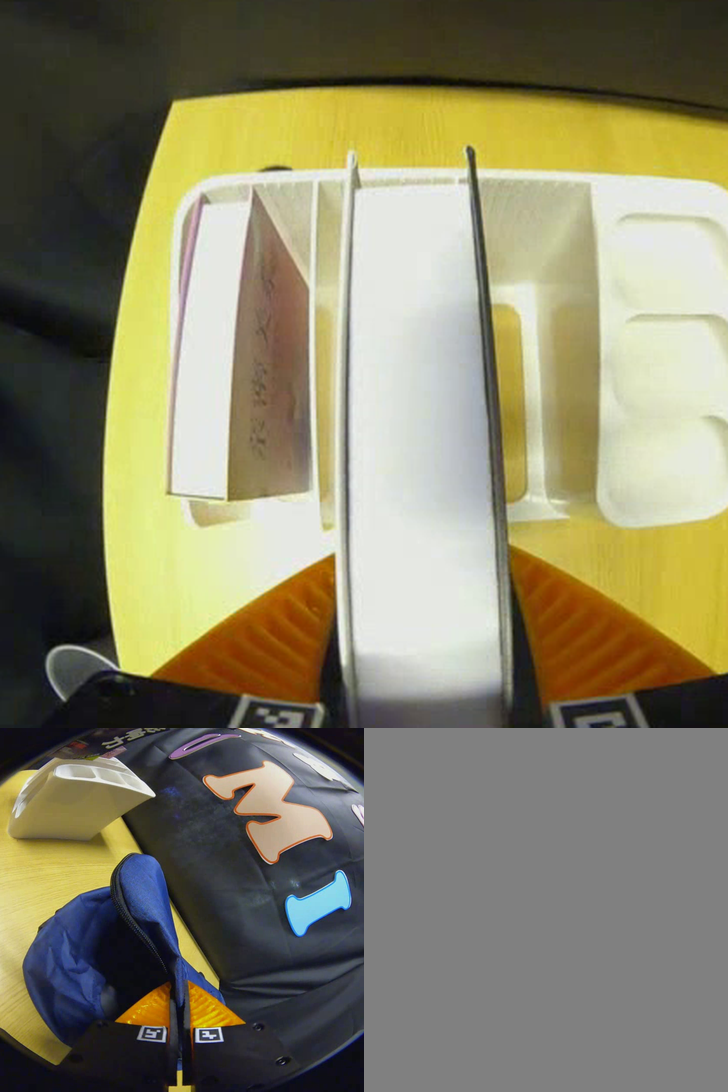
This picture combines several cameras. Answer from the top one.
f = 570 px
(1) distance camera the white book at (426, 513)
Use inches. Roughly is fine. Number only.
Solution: 4
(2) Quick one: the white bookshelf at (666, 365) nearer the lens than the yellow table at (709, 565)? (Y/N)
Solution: Y
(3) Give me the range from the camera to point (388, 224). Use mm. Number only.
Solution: 129
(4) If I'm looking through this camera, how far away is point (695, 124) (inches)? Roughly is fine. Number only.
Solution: 18
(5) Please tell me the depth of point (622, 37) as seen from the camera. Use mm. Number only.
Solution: 330
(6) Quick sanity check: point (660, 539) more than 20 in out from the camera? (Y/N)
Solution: N
